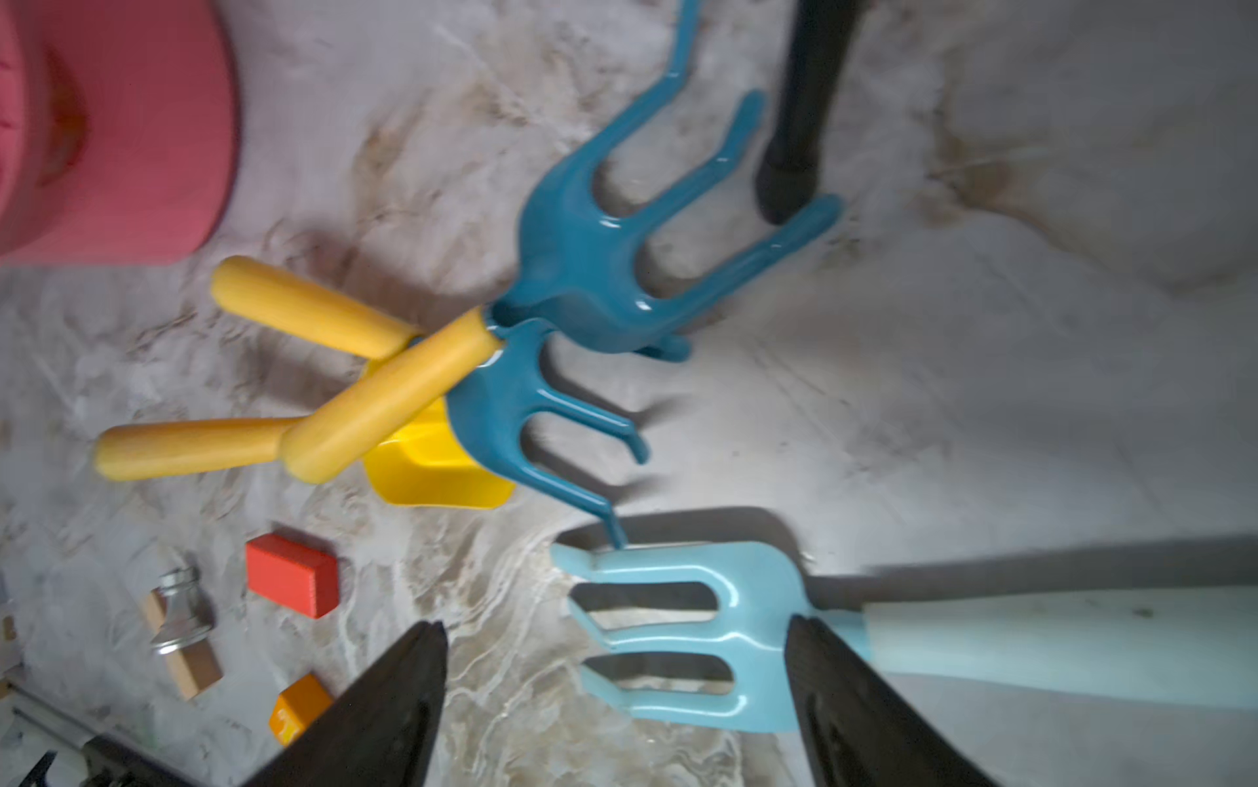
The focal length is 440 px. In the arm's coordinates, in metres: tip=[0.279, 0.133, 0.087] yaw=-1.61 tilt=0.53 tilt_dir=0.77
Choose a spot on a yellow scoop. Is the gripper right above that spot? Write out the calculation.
Yellow scoop: at (437, 470)
Going straight down, the gripper lands at: (702, 515)
Gap right in the image ~ -0.124 m
Gap up in the image ~ 0.003 m
Image right, in the arm's axes = (cos(yaw), sin(yaw)) = (cos(-1.61), sin(-1.61)) = (-0.039, -0.999)
Image up, in the arm's axes = (-sin(yaw), cos(yaw)) = (0.999, -0.039)
Move = gap right * image right + gap up * image up = -0.124 * (-0.039, -0.999) + 0.003 * (0.999, -0.039) = (0.008, 0.124) m
Target = tip + move = (0.279, 0.133) + (0.008, 0.124) = (0.287, 0.257) m
Distance to move = sqrt(0.008**2 + 0.124**2) = 0.124 m
Lined up (within 0.02 m)? 0.124 >= 0.02, so no
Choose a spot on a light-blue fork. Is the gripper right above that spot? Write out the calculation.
Light-blue fork: at (686, 637)
Going straight down, the gripper lands at: (702, 515)
Gap right in the image ~ -0.003 m
Gap up in the image ~ -0.040 m
Image right, in the arm's axes = (cos(yaw), sin(yaw)) = (cos(-1.61), sin(-1.61)) = (-0.039, -0.999)
Image up, in the arm's axes = (-sin(yaw), cos(yaw)) = (0.999, -0.039)
Move = gap right * image right + gap up * image up = -0.003 * (-0.039, -0.999) + (-0.040) * (0.999, -0.039) = (-0.040, 0.005) m
Target = tip + move = (0.279, 0.133) + (-0.040, 0.005) = (0.239, 0.138) m
Distance to move = sqrt((-0.040)**2 + 0.005**2) = 0.040 m
Lined up (within 0.02 m)? 0.040 >= 0.02, so no
